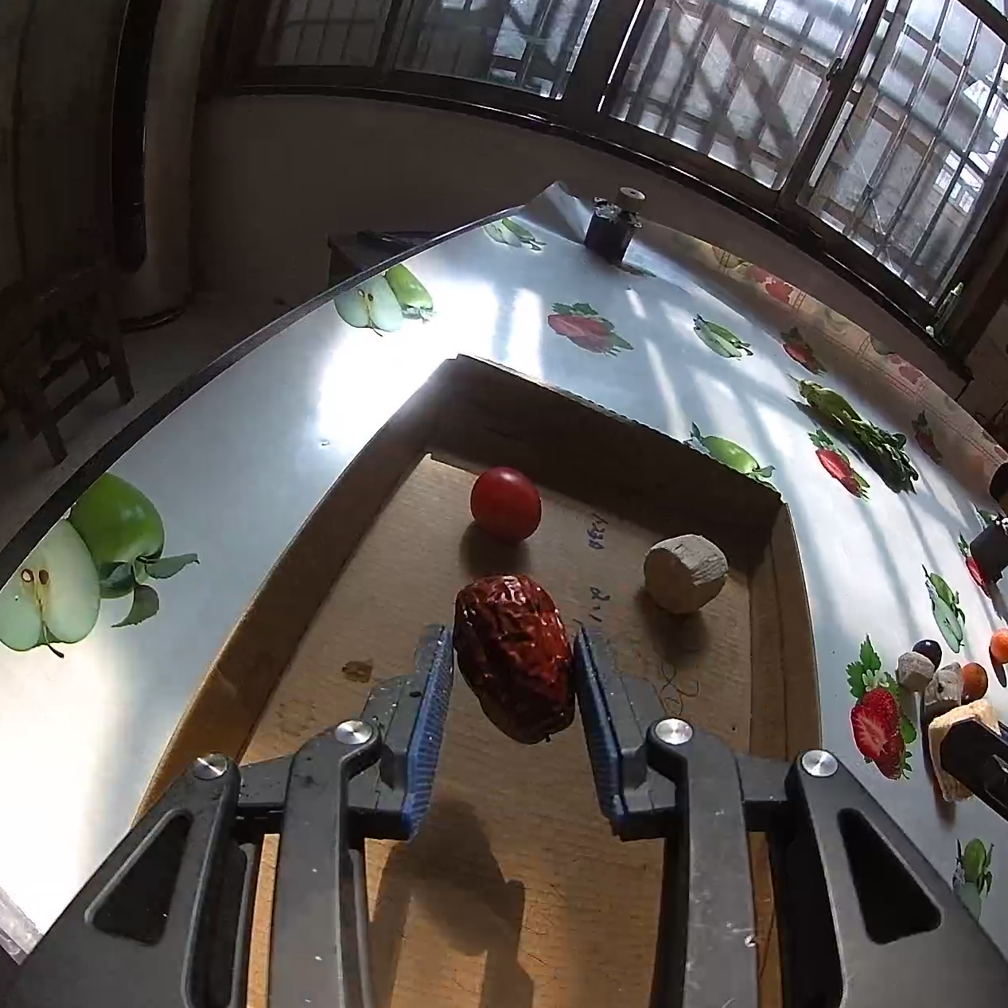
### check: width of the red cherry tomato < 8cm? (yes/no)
yes

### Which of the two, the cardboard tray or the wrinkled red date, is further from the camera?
the cardboard tray

